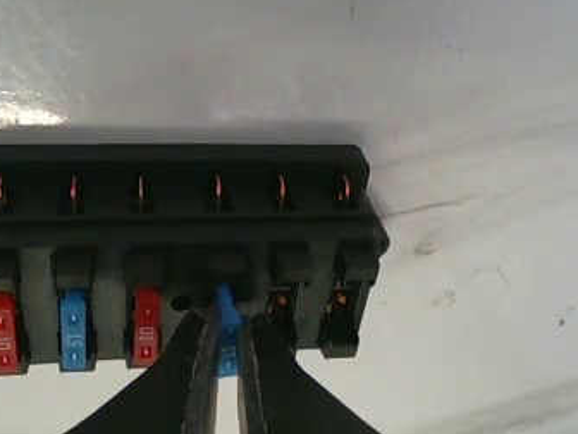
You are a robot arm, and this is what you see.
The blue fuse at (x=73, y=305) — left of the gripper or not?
yes
